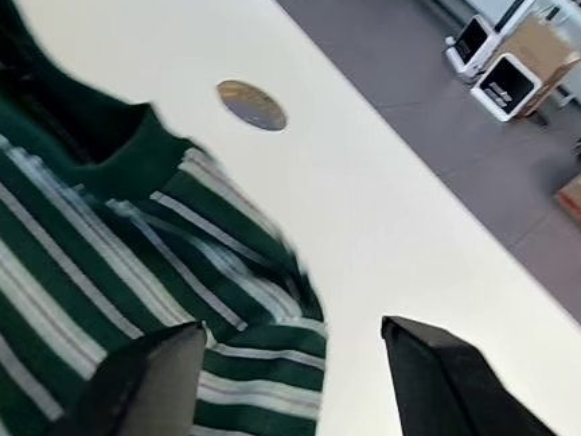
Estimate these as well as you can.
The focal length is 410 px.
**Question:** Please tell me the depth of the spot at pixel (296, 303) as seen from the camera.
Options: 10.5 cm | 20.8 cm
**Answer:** 20.8 cm

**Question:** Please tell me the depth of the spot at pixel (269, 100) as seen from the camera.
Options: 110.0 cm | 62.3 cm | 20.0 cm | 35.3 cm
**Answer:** 35.3 cm

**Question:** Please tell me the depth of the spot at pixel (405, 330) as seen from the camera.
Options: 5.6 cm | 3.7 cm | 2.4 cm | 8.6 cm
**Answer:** 8.6 cm

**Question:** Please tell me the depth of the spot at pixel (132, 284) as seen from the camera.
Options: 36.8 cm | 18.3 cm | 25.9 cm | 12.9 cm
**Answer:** 18.3 cm

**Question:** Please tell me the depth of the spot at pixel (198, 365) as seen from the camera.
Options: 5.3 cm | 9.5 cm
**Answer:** 9.5 cm

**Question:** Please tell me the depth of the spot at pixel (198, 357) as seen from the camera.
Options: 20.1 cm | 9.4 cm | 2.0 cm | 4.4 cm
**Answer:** 9.4 cm

